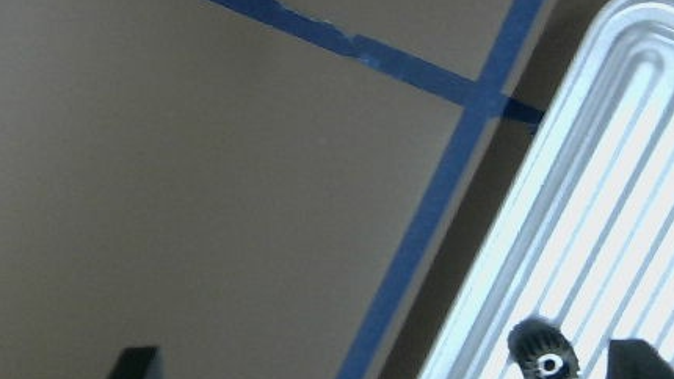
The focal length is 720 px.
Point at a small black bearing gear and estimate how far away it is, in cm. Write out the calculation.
Location: (539, 348)
Edge pixels: (520, 366), (568, 342)
Apparent size = sqrt((568 - 520)**2 + (366 - 342)**2) = 54 px
True size ~ 2.0 cm
Depth = focal length * true size / apparent size = 720 * 2.0 / 54 = 26.7 cm
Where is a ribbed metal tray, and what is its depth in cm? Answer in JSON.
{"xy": [659, 221], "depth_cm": 26.6}
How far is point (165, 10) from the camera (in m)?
0.253
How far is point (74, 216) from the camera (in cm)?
26.7
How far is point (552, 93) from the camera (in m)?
0.258
